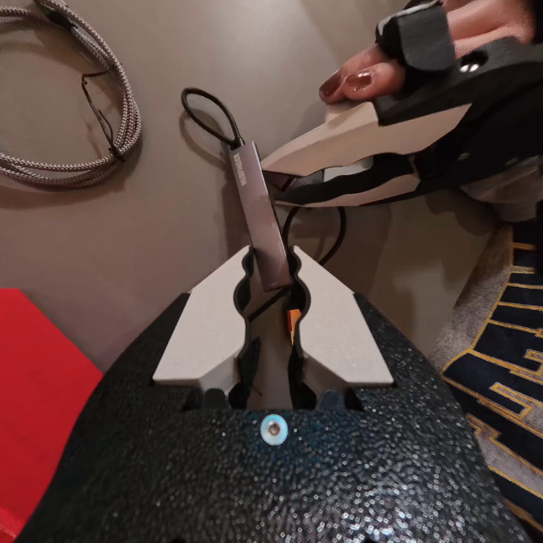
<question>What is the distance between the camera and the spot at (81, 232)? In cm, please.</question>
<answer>Somewhere near 15.6 centimeters.</answer>
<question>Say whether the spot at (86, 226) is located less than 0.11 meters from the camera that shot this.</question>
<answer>no</answer>
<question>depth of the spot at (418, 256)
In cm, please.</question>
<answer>About 23.0 centimeters from the camera.</answer>
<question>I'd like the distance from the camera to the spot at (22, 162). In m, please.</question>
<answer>I'd estimate 0.135 meters.</answer>
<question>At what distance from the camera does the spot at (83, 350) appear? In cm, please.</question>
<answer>The spot at (83, 350) sits about 15.8 centimeters away.</answer>
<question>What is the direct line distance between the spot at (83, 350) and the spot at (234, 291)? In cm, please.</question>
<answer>Close to 13.9 centimeters.</answer>
